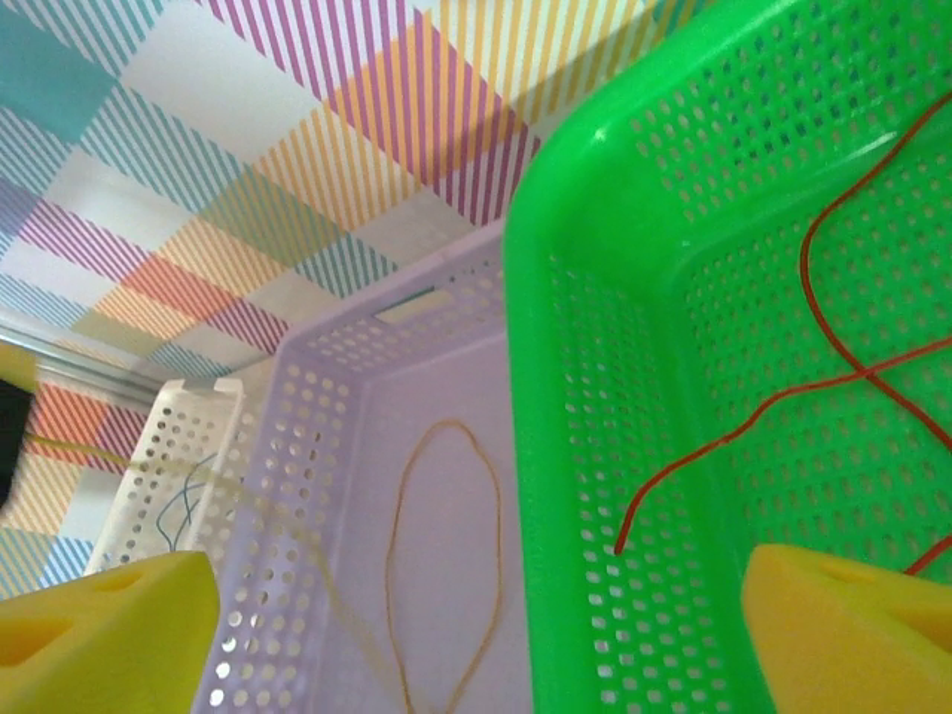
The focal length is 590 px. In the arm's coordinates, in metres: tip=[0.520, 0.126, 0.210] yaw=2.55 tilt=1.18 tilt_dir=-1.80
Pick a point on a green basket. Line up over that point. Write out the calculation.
Green basket: at (595, 372)
Going straight down, the gripper lands at: (816, 671)
Gap right in the image ≈ -0.039 m
Gap up in the image ≈ 0.115 m
Image right, in the arm's axes = (cos(yaw), sin(yaw)) = (cos(2.55), sin(2.55)) = (-0.830, 0.558)
Image up, in the arm's axes = (-sin(yaw), cos(yaw)) = (-0.558, -0.830)
Move = gap right · image right + gap up · image up = -0.039 · (-0.830, 0.558) + 0.115 · (-0.558, -0.830) = (-0.032, -0.117) m
New position = tip + move = (0.520, 0.126) + (-0.032, -0.117) = (0.488, 0.009) m
Length of the move = √((-0.032)² + (-0.117)²) = 0.121 m
Lined up to begin with (within 0.02 m)? 0.121 ≥ 0.02, so no
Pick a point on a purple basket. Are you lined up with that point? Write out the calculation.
Purple basket: at (344, 433)
Going straight down, the gripper lands at: (816, 671)
Gap right in the image ≈ -0.289 m
Gap up in the image ≈ 0.186 m
Image right, in the arm's axes = (cos(yaw), sin(yaw)) = (cos(2.55), sin(2.55)) = (-0.830, 0.558)
Image up, in the arm's axes = (-sin(yaw), cos(yaw)) = (-0.558, -0.830)
Move = gap right · image right + gap up · image up = -0.289 · (-0.830, 0.558) + 0.186 · (-0.558, -0.830) = (0.136, -0.316) m
New position = tip + move = (0.520, 0.126) + (0.136, -0.316) = (0.656, -0.190) m
Length of the move = √(0.136² + (-0.316)²) = 0.344 m
Lined up (within 0.02 m)? 0.344 ≥ 0.02, so no
